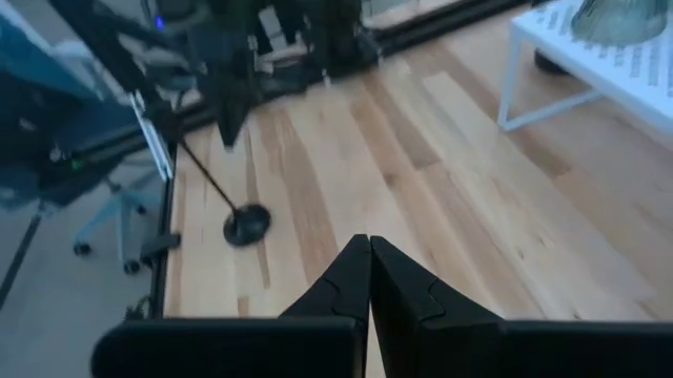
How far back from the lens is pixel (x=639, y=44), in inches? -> 11.3 inches
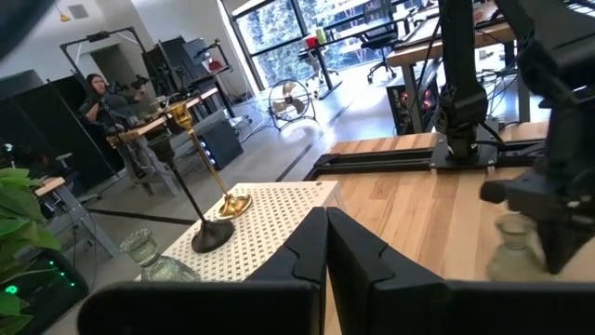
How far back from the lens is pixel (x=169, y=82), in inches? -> 146.6 inches
